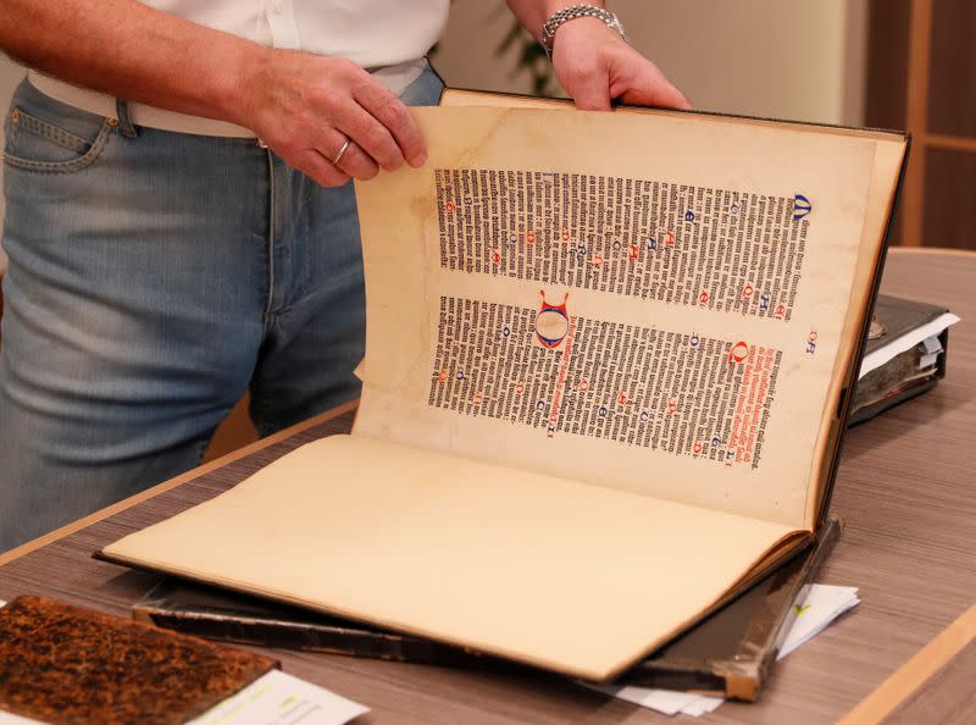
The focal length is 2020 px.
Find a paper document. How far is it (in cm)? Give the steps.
Pixel: (798, 634)
Edge pixels: (644, 707), (857, 592)
Apparent size = √((857 - 644)² + (707 - 592)²) = 242 px
Real size ≈ 16.6 cm
Distance from the camera = focal length · real size / apparent size = 2020 · 16.6 / 242 = 138.6 cm
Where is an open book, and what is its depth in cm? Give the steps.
Pixel: (572, 386)
Edge pixels: (279, 599), (902, 136)
Apparent size = √((902 - 279)² + (599 - 136)²) = 776 px
Real size ≈ 57.8 cm
Distance from the camera = focal length · real size / apparent size = 2020 · 57.8 / 776 = 150.5 cm
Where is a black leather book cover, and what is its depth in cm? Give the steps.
Pixel: (674, 665)
Edge pixels: (132, 612), (781, 631)
Apparent size = √((781 - 132)² + (631 - 612)²) = 649 px
Real size ≈ 44.1 cm
Distance from the camera = focal length · real size / apparent size = 2020 · 44.1 / 649 = 137.3 cm
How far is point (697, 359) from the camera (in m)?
1.514
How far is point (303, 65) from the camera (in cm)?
160.0
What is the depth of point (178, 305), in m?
1.868
